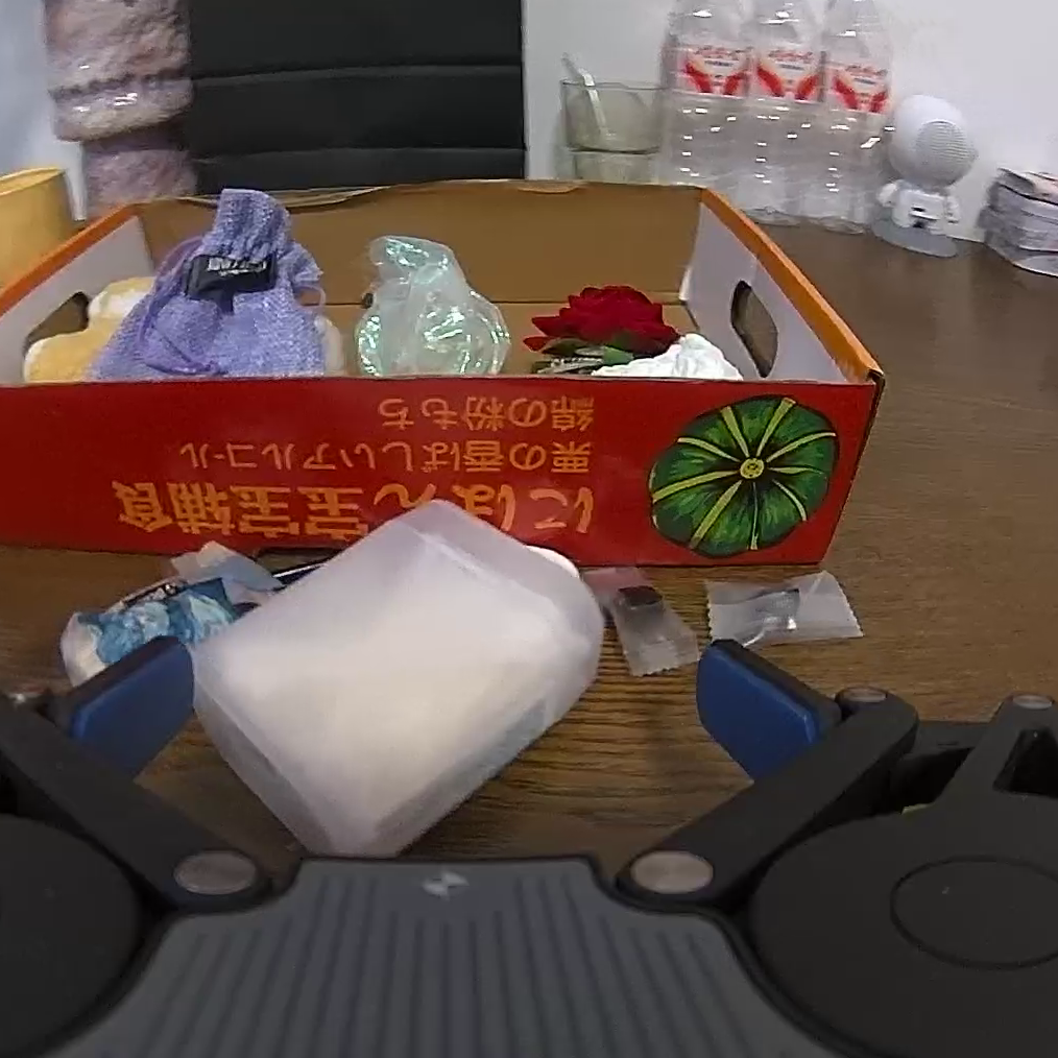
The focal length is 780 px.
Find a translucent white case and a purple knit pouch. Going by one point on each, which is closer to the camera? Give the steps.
Translucent white case: at (394, 679), depth ≈ 16.4 cm
Purple knit pouch: at (220, 327), depth ≈ 29.2 cm
Depths: 16.4 < 29.2
Answer: translucent white case
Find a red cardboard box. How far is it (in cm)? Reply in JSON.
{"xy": [256, 470], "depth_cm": 23.0}
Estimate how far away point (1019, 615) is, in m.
0.213
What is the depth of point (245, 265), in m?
0.283
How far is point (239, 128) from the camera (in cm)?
53.8
